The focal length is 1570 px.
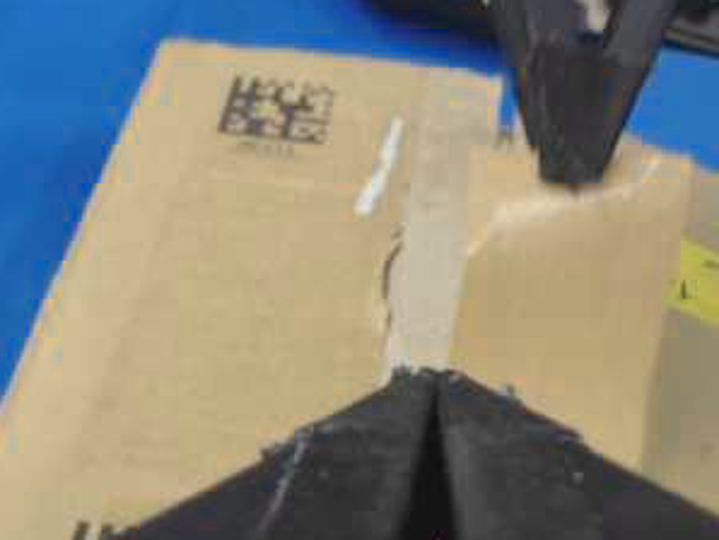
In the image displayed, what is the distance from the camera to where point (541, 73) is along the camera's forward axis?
32.1 centimetres

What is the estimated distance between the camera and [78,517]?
32.3cm

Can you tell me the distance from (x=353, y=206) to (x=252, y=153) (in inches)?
1.34

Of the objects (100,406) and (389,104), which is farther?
(389,104)

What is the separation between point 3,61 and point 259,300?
30.3cm

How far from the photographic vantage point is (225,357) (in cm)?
36.8

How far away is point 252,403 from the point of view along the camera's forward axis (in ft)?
1.17

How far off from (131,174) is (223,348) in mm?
68

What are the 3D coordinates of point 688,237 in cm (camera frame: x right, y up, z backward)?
(9.7, 1.0, -46.0)

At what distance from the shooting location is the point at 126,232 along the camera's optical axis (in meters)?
0.40

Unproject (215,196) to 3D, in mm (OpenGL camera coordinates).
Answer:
(-38, 19, -416)

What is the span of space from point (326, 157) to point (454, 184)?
0.04 m

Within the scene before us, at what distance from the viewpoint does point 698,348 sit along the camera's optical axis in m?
0.42

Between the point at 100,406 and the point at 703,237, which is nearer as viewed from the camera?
the point at 100,406

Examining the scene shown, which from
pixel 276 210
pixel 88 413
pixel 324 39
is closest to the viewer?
pixel 88 413

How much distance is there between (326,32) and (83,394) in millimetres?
402

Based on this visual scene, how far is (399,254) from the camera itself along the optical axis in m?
0.41

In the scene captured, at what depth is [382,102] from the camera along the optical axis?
458 millimetres

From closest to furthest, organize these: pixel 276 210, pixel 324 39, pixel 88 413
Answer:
pixel 88 413 → pixel 276 210 → pixel 324 39

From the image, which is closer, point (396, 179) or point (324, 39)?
point (396, 179)

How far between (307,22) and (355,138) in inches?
11.68

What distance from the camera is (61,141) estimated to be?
0.62 m

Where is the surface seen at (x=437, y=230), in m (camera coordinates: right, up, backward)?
(0.021, 0.011, -0.416)
